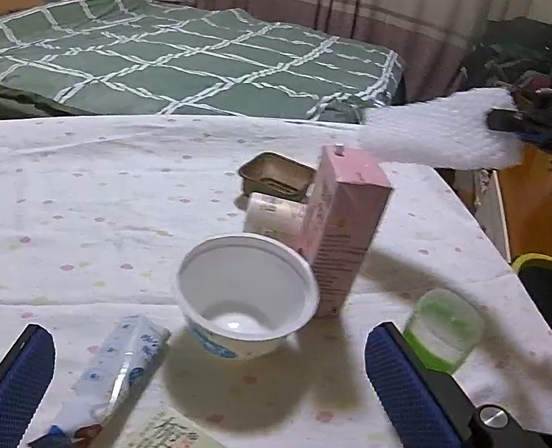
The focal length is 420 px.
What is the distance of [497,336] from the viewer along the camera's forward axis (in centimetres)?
34.0

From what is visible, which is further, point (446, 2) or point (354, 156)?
point (446, 2)

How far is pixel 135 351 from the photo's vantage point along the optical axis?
240mm

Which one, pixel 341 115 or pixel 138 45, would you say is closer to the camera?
pixel 341 115

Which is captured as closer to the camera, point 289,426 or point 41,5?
point 289,426

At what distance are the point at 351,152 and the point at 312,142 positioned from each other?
0.273m

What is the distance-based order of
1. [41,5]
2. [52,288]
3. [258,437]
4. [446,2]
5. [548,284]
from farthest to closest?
[446,2]
[41,5]
[548,284]
[52,288]
[258,437]

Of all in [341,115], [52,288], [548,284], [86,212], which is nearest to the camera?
[52,288]

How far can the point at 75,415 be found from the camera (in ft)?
0.610

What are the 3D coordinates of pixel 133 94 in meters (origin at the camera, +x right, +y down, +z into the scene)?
(-0.398, -0.373, 1.100)

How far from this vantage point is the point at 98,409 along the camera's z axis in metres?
0.197

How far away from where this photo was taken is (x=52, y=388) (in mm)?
224

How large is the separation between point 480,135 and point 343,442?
268 mm

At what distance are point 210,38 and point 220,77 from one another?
630 millimetres

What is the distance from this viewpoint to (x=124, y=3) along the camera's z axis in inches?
87.68

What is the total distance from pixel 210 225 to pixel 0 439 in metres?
0.329

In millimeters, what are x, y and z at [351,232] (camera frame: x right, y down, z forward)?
(51, 6, 275)

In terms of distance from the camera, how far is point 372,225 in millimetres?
274

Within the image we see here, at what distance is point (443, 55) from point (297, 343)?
304.6 centimetres

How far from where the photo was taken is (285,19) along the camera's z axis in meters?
3.066

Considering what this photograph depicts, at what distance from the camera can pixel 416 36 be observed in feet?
9.043

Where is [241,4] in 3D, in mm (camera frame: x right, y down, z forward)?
(-224, -1822, 3111)

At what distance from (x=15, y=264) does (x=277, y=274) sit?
0.715ft
